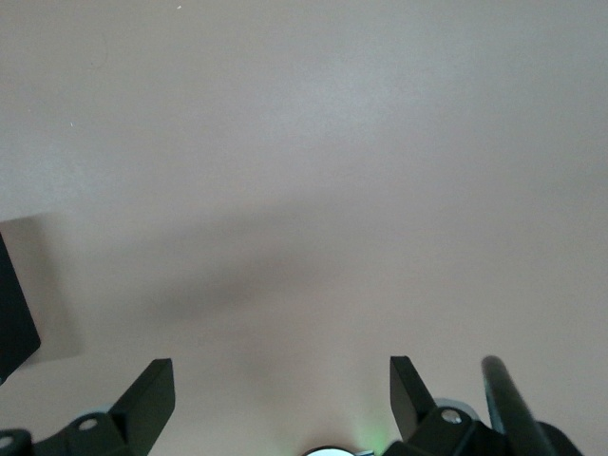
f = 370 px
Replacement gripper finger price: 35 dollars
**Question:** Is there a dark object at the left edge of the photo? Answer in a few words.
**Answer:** yes, there is

**Question:** What's the distance to the point at (14,324) from the camera position? Answer in m. Format: JSON
**Answer:** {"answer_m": 0.588}

**Question:** How far back from the lens is point (130,134)? Answer in m. Format: JSON
**Answer:** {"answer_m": 0.561}

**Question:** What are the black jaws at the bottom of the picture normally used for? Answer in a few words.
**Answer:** gripping and holding objects

**Question:** Estimate depth: point (557,79). Answer in m. Format: JSON
**Answer:** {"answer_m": 0.552}

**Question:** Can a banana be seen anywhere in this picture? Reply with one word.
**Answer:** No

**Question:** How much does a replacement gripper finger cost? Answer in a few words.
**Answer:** 35 dollars

**Question:** Say which is nearer to the lens: point (280,152) or point (221,390). Format: JSON
**Answer:** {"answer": "point (280,152)"}

